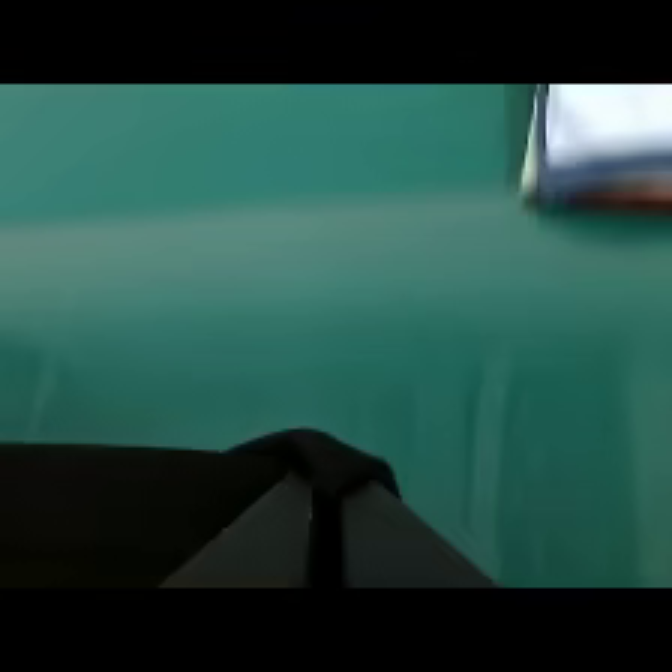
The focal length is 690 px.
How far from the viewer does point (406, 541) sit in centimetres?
11.6

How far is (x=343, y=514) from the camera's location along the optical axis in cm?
13.4

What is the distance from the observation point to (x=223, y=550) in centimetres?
11.5

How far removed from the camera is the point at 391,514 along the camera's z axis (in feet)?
0.422

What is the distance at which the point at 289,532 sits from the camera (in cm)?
12.2

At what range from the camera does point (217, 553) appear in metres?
0.114
